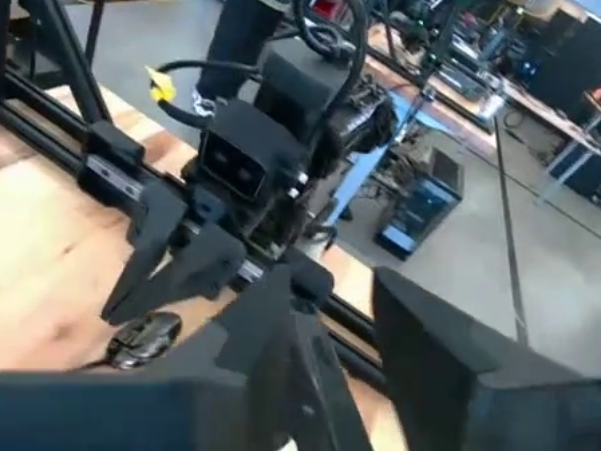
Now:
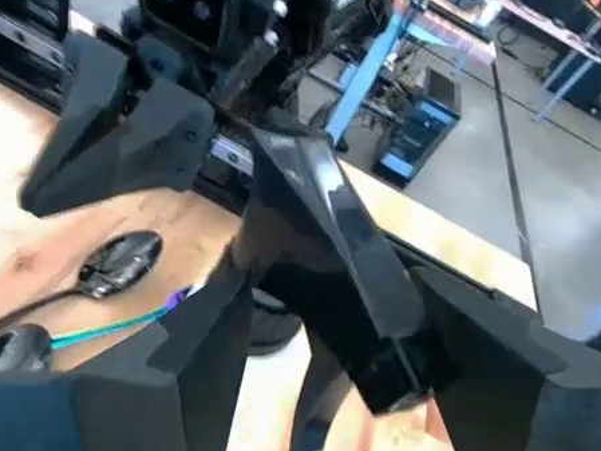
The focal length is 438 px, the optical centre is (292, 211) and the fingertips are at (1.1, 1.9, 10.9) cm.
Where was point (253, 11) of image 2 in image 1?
[283, 177]
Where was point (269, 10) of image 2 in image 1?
[294, 178]
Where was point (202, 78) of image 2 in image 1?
[238, 218]
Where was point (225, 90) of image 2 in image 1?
[254, 224]
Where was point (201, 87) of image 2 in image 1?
[236, 225]
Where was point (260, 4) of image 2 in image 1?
[288, 174]
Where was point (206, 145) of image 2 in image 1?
[235, 268]
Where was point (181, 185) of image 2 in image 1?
[211, 294]
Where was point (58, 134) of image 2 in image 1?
[130, 264]
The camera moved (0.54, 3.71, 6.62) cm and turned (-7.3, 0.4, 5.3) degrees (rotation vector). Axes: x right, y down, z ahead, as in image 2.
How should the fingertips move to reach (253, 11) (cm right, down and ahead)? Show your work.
Match in image 1: (283, 177)
Lens distortion: small
With the camera's turn undone = (283, 177) rotated by (7.3, -0.4, -5.3) degrees = (274, 121)
Parallax in y = 121 - 11 = 110 px
Pixels from centre = 121 - 211 = -90 px
Depth = (focal length × move down - pixels from centre × move ahead) / parallax = (438 × 3.71 - (-90) × 6.62) / 110 = (1624.98 - (-595.8)) / 110 = 2220.78 / 110 = 20.2 cm
Right of the camera = (x - centre x) × depth / focal length = (253 - 292) × 20.2 / 438 = -1.8 cm
Down from the camera = (y - centre y) × depth / focal length = (11 - 211) × 20.2 / 438 = -9.2 cm
Offset = (right, down, depth) - fingertips = (-1.8, -9.2, 20.2) - (1.1, 1.9, 10.9) = (-2.9, -11.1, 9.3) cm
If I closed now, would that point be between the fingertips? no
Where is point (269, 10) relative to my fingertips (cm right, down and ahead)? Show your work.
Match in image 1: (294, 178)
Lens distortion: small
With the camera's turn undone = (294, 178) rotated by (7.3, -0.4, -5.3) degrees = (285, 121)
Parallax in y = 121 - 10 = 111 px
Pixels from centre = 121 - 211 = -90 px
Depth = (focal length × move down - pixels from centre × move ahead) / parallax = (438 × 3.71 - (-90) × 6.62) / 111 = (1624.98 - (-595.8)) / 111 = 2220.78 / 111 = 20.0 cm
Right of the camera = (x - centre x) × depth / focal length = (269 - 292) × 20.0 / 438 = -1.1 cm
Down from the camera = (y - centre y) × depth / focal length = (10 - 211) × 20.0 / 438 = -9.2 cm
Offset = (right, down, depth) - fingertips = (-1.1, -9.2, 20.0) - (1.1, 1.9, 10.9) = (-2.2, -11.1, 9.1) cm
If I closed now, would that point be between the fingertips? no
